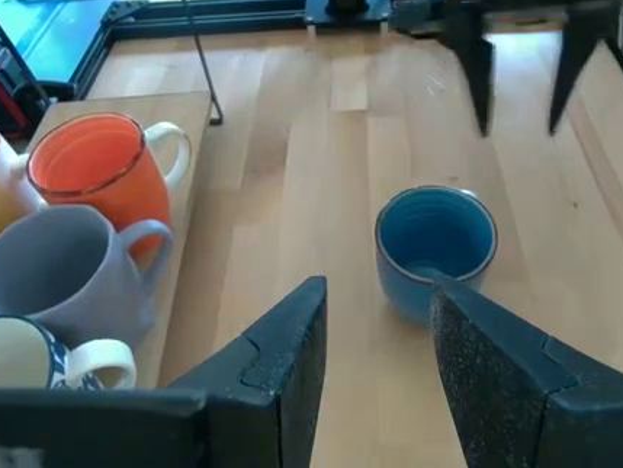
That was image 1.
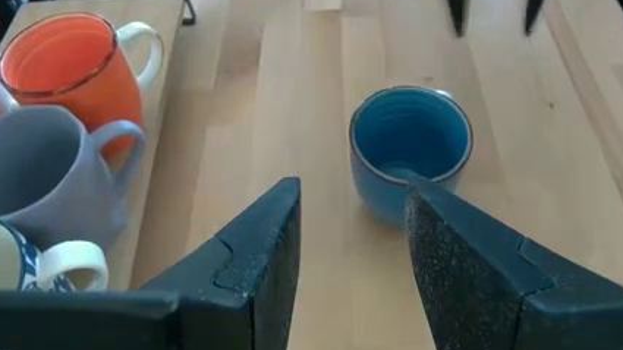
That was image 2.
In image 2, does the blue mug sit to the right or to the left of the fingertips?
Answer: Right
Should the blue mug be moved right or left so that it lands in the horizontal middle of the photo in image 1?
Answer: Left
